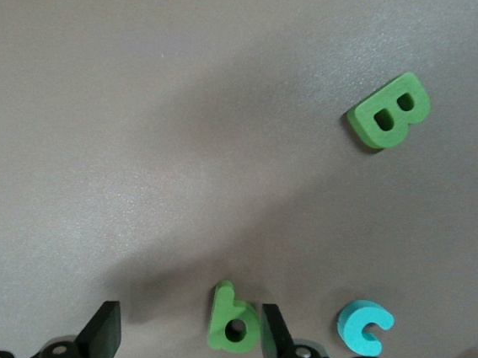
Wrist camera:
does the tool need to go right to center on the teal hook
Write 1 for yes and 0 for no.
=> 1
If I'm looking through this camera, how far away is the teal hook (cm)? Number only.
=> 16.4
